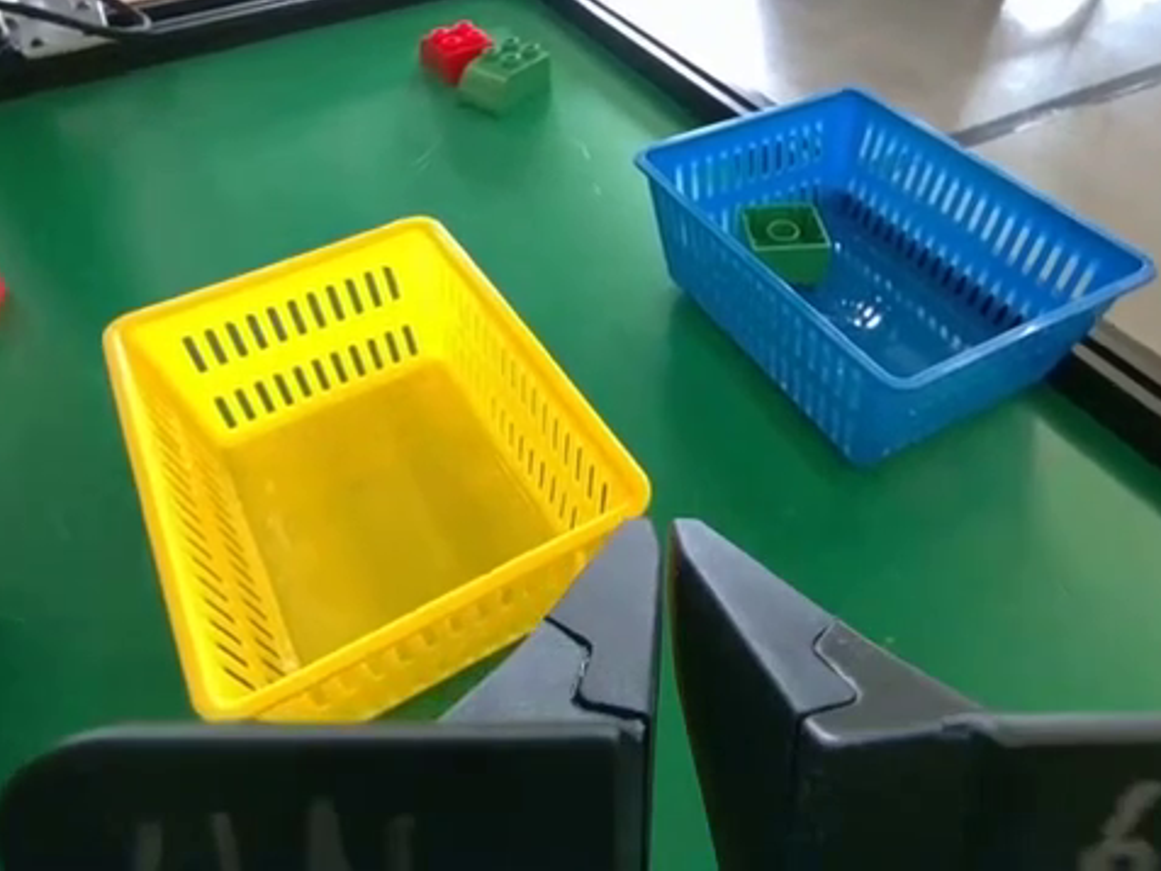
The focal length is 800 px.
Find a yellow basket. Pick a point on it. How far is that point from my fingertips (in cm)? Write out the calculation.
Where the fingertips would meet: pixel (682, 569), depth ≈ 10.9 cm
Yellow basket: pixel (220, 383), depth ≈ 26.9 cm
Forward = object depth − fingertip depth = 26.9 − 10.9 = 16.0 cm
Right of the fingertips ≈ -14.1 cm
Down from the fingertips ≈ -3.6 cm
Total distance = √(forward² + right² + down²) = √(16.0² + (-14.1)² + (-3.6)²) = 21.6 cm
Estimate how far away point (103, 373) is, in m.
0.317
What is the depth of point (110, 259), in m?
0.368
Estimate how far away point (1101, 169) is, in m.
1.856
